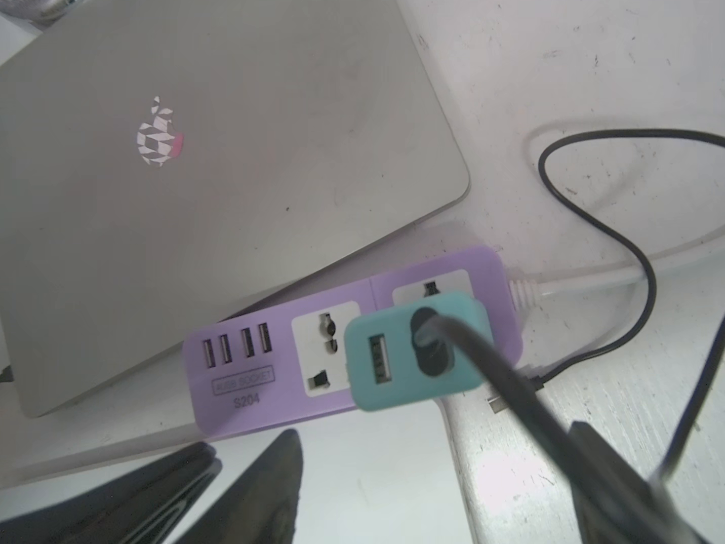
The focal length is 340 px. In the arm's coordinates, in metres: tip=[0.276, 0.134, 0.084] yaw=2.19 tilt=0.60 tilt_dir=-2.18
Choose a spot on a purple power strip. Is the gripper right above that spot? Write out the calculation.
Purple power strip: at (265, 389)
Where the gripper would land: (433, 376)
Offset right in the picture ~ -0.074 m
Offset up in the picture ~ -0.005 m
Picture right, in the arm's axes = (cos(yaw), sin(yaw)) = (cos(2.19), sin(2.19)) = (-0.580, 0.814)
Picture up, in the arm's axes = (-sin(yaw), cos(yaw)) = (-0.814, -0.580)
Move = offset right * picture right + offset up * picture up = -0.074 * (-0.580, 0.814) + (-0.005) * (-0.814, -0.580) = (0.047, -0.057) m
Target = tip + move = (0.276, 0.134) + (0.047, -0.057) = (0.323, 0.077) m
Distance to move = sqrt(0.047**2 + (-0.057)**2) = 0.074 m
Lined up (within 0.02 m)? 0.074 >= 0.02, so no
